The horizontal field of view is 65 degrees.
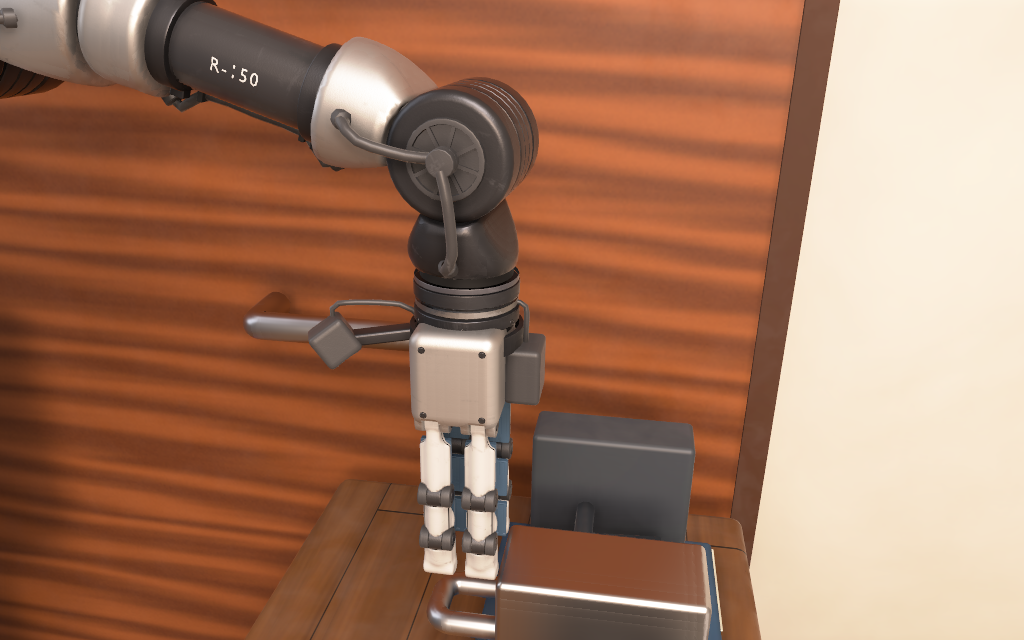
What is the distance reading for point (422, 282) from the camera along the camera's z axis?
46.0cm

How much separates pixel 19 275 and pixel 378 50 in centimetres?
73.9

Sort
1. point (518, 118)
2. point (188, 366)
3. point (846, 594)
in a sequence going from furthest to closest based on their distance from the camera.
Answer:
point (846, 594), point (188, 366), point (518, 118)

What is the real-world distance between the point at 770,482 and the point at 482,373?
0.74 metres

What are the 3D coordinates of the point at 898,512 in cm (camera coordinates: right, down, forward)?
(51.1, 25.5, 106.2)

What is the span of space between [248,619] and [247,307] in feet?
1.55

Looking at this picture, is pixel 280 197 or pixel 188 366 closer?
pixel 280 197

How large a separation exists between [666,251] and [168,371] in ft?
2.00

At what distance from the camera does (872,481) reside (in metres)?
1.05

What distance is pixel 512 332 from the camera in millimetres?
475

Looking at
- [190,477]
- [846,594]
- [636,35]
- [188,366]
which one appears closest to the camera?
[636,35]

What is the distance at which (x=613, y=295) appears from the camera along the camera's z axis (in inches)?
33.42

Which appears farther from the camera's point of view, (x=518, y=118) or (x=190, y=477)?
(x=190, y=477)

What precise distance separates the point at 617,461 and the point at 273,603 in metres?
0.33

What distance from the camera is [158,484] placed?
1.04m

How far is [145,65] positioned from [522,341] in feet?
0.87

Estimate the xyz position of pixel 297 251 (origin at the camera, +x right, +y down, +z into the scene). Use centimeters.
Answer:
(-23.7, -7.6, 88.6)

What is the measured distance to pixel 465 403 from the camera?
0.46 meters

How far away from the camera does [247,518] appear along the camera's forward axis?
3.422 ft

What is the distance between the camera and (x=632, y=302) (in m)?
0.85

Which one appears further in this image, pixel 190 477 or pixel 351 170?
pixel 190 477

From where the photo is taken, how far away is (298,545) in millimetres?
1047

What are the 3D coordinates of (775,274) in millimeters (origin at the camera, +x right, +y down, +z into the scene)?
(266, -46, 811)
